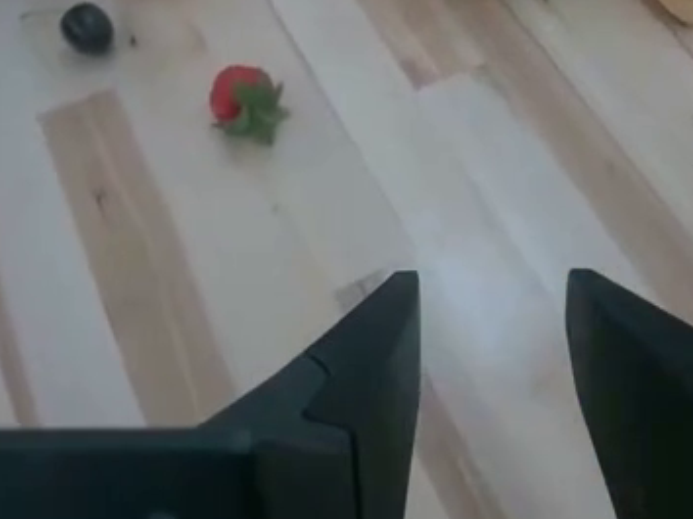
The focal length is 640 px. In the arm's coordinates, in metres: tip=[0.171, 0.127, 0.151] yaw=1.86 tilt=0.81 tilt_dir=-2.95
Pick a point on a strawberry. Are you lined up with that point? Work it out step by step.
Strawberry: at (247, 110)
Where the gripper would land if lowered vertically: (415, 408)
Error right in the image ≈ -0.084 m
Error up in the image ≈ 0.132 m
Image right, in the arm's axes = (cos(yaw), sin(yaw)) = (cos(1.86), sin(1.86)) = (-0.285, 0.958)
Image up, in the arm's axes = (-sin(yaw), cos(yaw)) = (-0.958, -0.285)
Move = error right * image right + error up * image up = -0.084 * (-0.285, 0.958) + 0.132 * (-0.958, -0.285) = (-0.103, -0.118) m
Target = tip + move = (0.171, 0.127) + (-0.103, -0.118) = (0.068, 0.009) m
Length of the move = sqrt((-0.103)^2 + (-0.118)^2) = 0.157 m
Lined up (within 0.02 m)? 0.157 >= 0.02, so no
